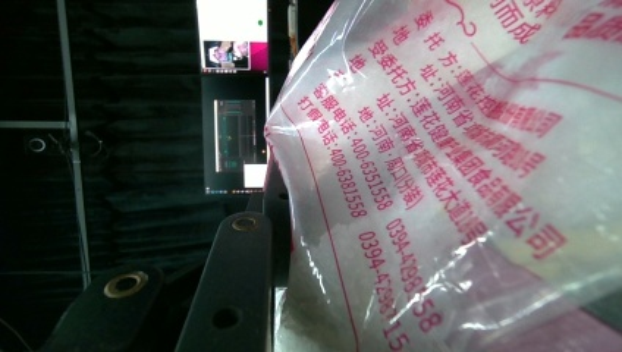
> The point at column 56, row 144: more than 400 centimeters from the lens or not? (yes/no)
no
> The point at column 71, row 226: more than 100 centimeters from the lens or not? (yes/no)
yes
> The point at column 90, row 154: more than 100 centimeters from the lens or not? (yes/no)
yes
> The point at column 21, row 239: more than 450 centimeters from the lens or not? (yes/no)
no
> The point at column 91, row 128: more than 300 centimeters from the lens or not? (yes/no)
no
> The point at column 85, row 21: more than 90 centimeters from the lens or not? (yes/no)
yes
